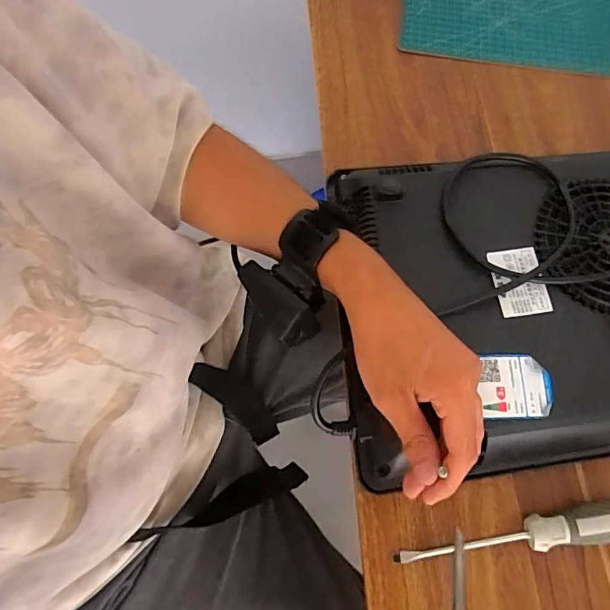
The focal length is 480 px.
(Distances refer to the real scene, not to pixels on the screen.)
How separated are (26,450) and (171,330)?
0.10 metres

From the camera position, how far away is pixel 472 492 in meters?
0.36

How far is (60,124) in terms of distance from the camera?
26.3 centimetres

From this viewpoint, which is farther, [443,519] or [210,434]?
[210,434]

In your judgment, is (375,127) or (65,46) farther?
(375,127)

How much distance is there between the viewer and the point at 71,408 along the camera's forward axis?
11.76 inches

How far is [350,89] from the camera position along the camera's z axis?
497 mm

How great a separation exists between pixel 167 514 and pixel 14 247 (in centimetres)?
33.8

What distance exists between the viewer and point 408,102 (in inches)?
18.79

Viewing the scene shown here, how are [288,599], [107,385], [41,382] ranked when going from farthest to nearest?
1. [288,599]
2. [107,385]
3. [41,382]

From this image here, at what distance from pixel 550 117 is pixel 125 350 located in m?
0.44

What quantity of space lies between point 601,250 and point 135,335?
354 mm

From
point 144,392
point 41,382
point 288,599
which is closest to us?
point 41,382

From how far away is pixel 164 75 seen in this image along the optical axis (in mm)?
381

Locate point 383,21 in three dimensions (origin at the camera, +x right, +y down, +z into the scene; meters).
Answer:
(0.093, -0.332, 0.521)

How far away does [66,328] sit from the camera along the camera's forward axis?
0.26m

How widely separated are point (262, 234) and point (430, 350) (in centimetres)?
16.2

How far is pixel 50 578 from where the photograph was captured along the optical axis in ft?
1.31

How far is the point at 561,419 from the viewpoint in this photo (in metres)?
0.33

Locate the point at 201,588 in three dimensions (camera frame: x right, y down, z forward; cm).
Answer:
(-9.5, 27.6, 51.8)

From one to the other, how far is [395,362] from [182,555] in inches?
13.59

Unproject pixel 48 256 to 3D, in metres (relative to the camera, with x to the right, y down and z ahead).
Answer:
(-0.130, -0.027, 0.267)
